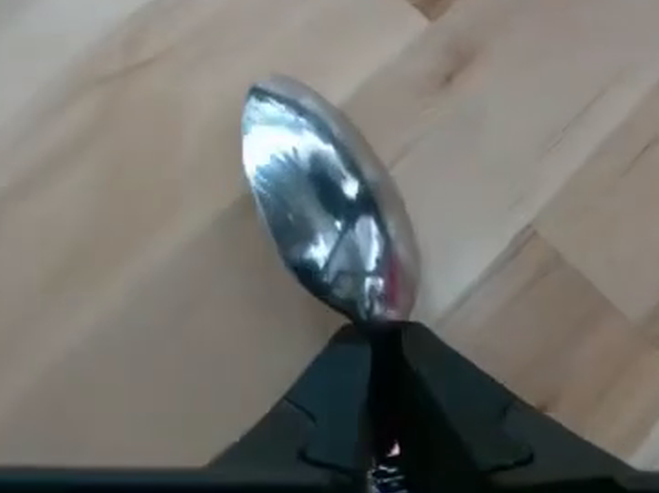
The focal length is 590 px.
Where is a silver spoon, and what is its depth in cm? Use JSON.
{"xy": [329, 229], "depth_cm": 9.5}
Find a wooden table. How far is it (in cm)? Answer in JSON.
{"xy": [17, 134], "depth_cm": 10.1}
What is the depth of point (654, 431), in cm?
9.8
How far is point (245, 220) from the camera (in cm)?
10.1
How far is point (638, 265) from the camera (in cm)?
10.4
